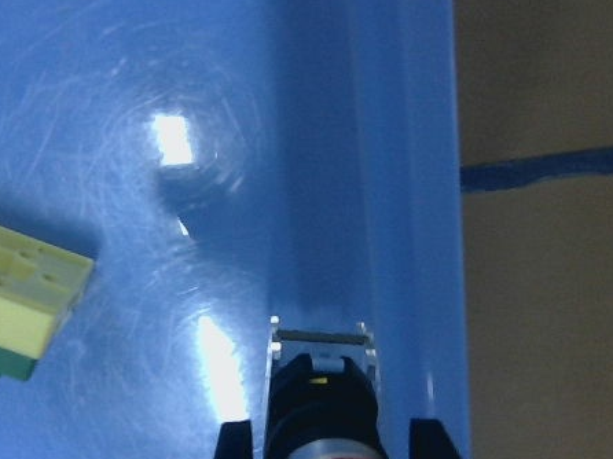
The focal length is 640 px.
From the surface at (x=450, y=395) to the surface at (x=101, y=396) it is 13 cm.
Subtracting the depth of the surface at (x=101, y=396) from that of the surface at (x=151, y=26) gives -4 cm.
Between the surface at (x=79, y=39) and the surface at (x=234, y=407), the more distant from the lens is the surface at (x=234, y=407).
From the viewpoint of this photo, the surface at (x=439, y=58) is 18 cm away.
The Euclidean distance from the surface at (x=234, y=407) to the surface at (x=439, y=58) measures 15 cm.
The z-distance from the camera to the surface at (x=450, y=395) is 22 cm.
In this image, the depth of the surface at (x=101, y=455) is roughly 24 cm.
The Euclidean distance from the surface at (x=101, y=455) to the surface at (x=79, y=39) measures 15 cm.
